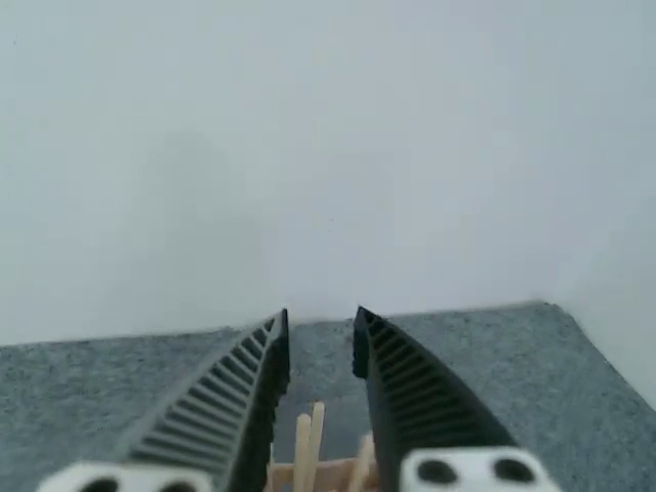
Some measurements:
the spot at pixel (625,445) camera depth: 50.3 cm
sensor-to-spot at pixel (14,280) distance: 32.3 cm
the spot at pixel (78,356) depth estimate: 38.4 cm
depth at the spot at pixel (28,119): 25.9 cm
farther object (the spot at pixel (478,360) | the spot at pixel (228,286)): the spot at pixel (478,360)
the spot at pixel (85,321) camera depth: 37.4 cm
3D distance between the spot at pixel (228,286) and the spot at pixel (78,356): 13.3 cm
